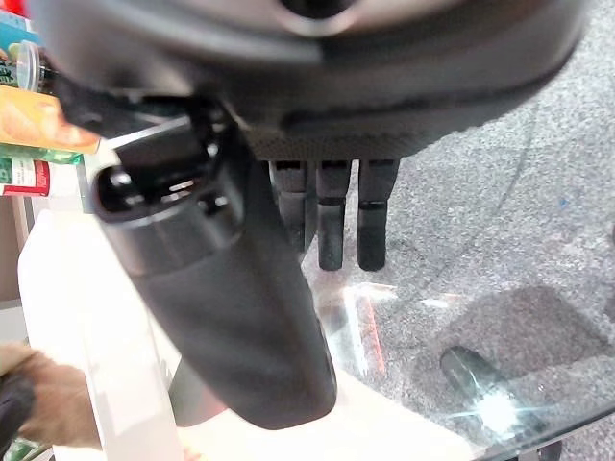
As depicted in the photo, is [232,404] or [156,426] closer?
[232,404]

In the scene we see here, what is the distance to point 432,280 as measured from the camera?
0.54 metres

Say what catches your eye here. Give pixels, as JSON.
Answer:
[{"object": "glass", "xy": [480, 288]}]

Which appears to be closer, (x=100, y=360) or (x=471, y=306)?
(x=100, y=360)

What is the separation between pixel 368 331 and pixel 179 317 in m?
0.59

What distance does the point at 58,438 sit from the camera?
284 millimetres

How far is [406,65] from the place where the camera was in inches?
1.76

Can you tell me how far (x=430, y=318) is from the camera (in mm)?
539

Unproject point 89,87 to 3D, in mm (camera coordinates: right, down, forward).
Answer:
(-38, -26, 50)

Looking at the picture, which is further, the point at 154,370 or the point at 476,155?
the point at 476,155

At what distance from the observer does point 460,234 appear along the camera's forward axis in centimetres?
51.2

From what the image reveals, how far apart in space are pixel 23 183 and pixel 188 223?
1.778ft

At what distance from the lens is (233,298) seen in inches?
2.79

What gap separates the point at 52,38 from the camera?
0.04m

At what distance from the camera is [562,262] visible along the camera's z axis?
1.393ft

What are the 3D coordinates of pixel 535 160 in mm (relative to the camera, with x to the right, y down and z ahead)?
(357, -121, 450)

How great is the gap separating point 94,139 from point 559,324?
28.78 inches

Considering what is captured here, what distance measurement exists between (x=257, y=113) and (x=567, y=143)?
0.55 metres
